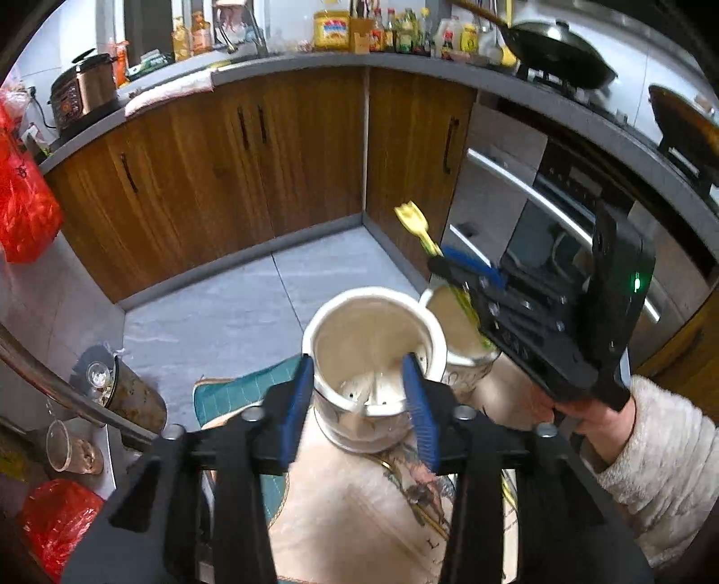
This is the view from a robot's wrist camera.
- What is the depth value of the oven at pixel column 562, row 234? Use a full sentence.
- The distance between the lens and the oven at pixel column 562, row 234 is 16.0 inches.
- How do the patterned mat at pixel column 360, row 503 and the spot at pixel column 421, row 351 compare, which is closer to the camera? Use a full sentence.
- The patterned mat at pixel column 360, row 503 and the spot at pixel column 421, row 351 differ in depth, and the closer of them is the spot at pixel column 421, row 351.
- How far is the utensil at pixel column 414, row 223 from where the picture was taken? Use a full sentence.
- The camera sees the utensil at pixel column 414, row 223 at a depth of 8.4 inches.
